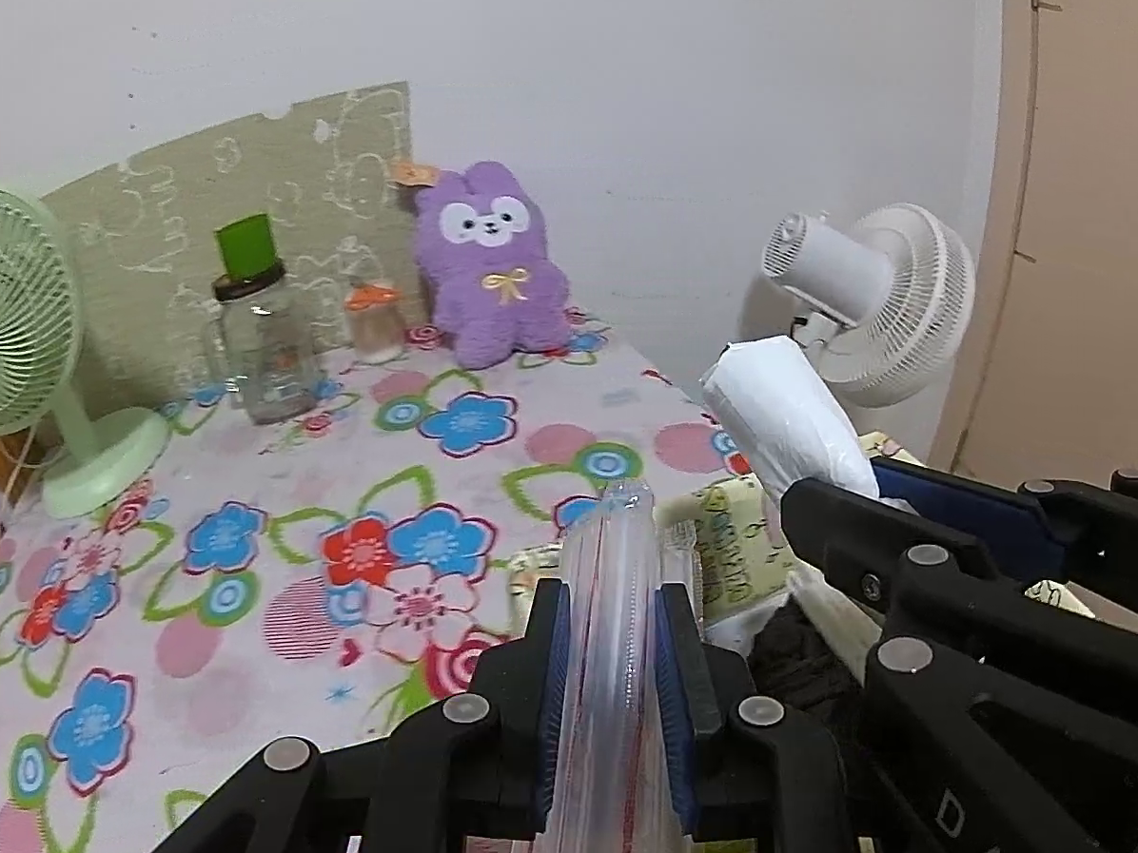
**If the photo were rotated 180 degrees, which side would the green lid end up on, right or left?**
right

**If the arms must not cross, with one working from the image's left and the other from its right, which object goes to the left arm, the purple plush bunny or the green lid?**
the green lid

